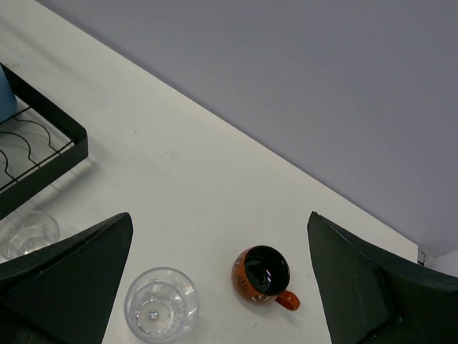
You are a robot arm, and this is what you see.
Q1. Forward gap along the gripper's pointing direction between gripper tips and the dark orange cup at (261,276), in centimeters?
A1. 11.4

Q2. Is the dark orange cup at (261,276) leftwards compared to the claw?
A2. No.

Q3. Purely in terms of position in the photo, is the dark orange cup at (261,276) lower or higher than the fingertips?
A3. Lower.

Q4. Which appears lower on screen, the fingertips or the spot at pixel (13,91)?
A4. The fingertips.

